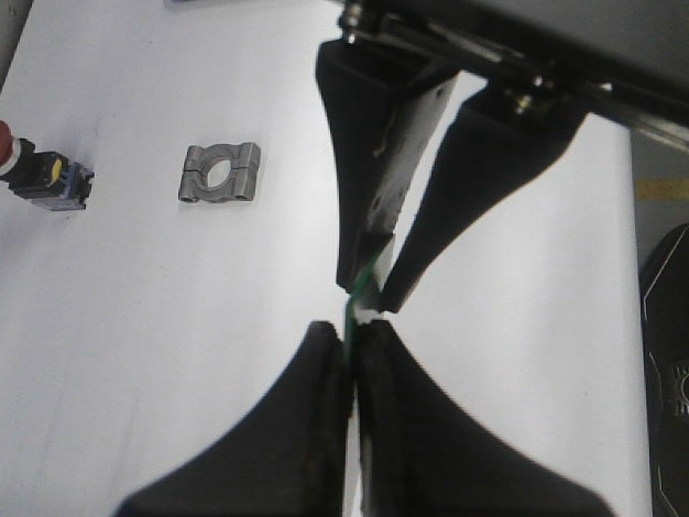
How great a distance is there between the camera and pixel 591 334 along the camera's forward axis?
0.265 meters

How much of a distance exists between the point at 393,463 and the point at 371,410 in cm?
2.5

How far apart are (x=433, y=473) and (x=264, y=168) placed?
31.2 centimetres

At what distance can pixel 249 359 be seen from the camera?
0.320 meters

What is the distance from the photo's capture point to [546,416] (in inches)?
10.32

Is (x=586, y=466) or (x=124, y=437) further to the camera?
(x=124, y=437)

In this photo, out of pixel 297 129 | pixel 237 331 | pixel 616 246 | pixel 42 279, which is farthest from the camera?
pixel 42 279

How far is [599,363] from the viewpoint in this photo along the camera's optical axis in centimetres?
26.1

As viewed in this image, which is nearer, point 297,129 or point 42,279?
point 297,129

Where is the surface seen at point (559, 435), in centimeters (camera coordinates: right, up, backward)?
(10.0, -8.2, -25.8)

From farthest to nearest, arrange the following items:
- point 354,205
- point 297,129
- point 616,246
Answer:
point 297,129, point 616,246, point 354,205

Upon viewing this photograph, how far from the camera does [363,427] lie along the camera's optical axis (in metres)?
0.104

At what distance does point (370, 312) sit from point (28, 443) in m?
0.309

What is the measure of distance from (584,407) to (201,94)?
317mm

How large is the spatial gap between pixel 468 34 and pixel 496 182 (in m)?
0.033

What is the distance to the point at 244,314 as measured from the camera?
1.082 feet

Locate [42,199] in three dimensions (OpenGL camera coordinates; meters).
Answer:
(-0.210, 0.041, -0.380)

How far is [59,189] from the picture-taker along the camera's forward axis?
37.4cm

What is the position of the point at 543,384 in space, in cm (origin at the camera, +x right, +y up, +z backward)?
(9.6, -6.1, -26.6)

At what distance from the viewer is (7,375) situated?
373 millimetres

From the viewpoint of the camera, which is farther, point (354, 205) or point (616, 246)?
point (616, 246)

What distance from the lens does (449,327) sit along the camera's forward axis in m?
0.288

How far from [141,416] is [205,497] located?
30.5cm
